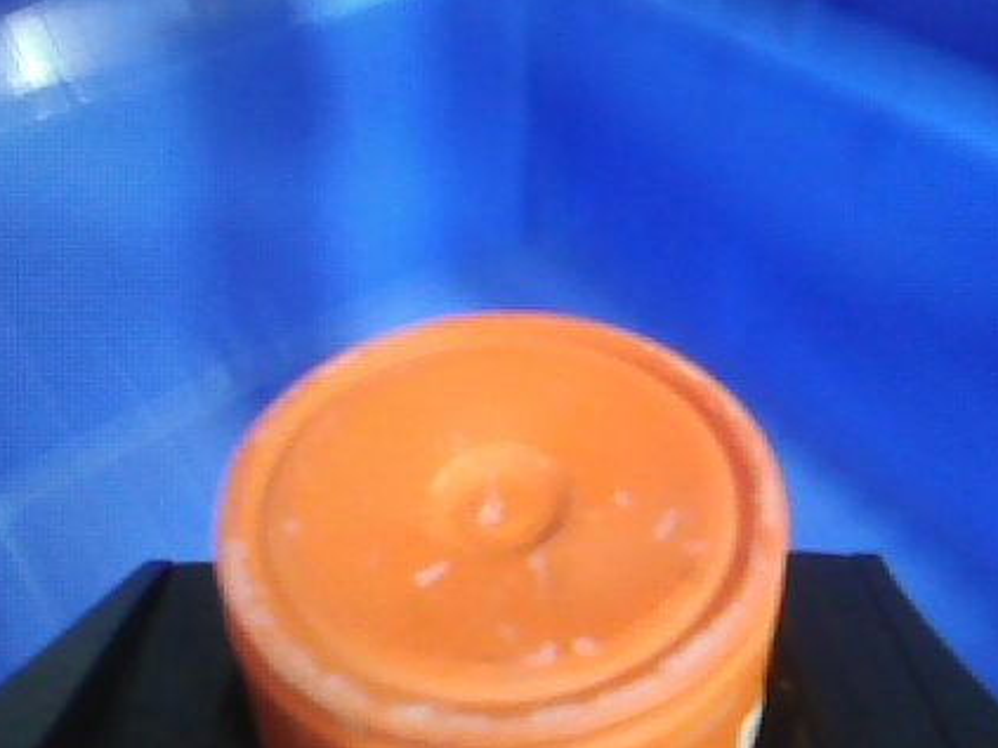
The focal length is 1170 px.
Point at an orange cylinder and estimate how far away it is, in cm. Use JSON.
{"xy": [506, 525], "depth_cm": 9.2}
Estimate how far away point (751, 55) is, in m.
0.39
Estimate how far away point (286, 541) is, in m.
0.09
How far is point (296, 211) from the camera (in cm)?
47.6
